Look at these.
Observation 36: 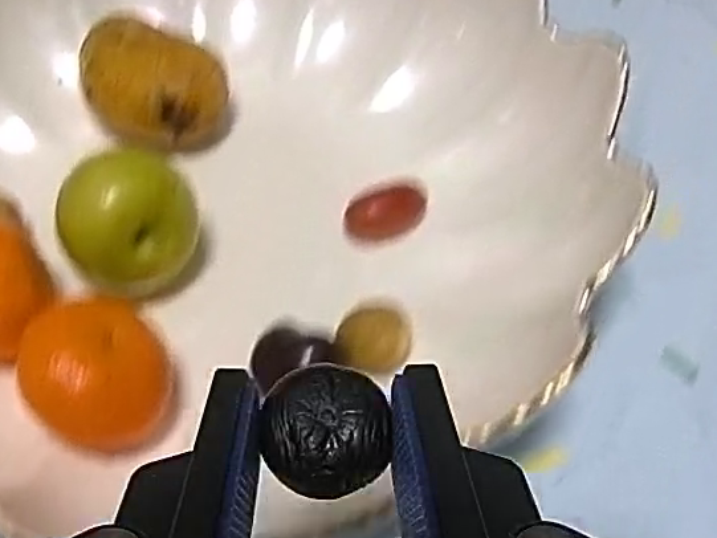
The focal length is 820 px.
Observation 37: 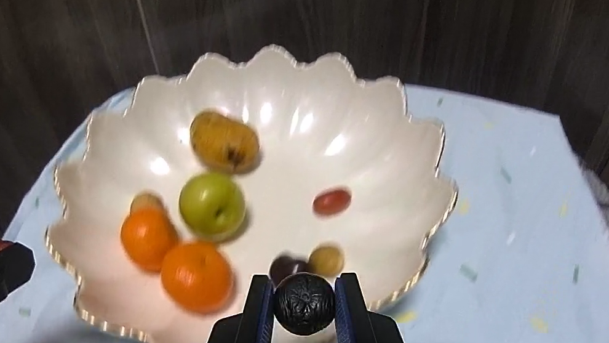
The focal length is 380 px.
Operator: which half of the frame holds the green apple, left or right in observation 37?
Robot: left
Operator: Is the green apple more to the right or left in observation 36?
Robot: left
